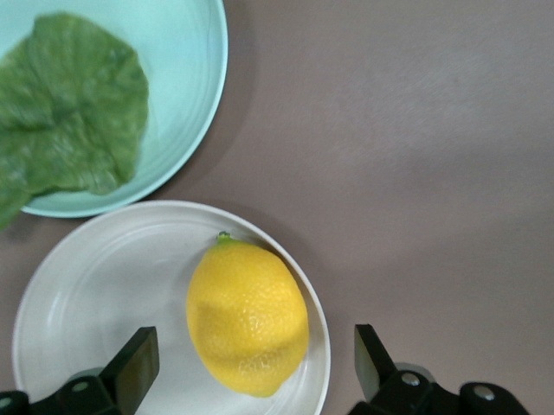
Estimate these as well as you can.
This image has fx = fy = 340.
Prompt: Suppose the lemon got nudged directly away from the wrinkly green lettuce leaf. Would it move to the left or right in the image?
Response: right

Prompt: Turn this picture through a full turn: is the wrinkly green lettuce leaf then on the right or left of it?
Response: left

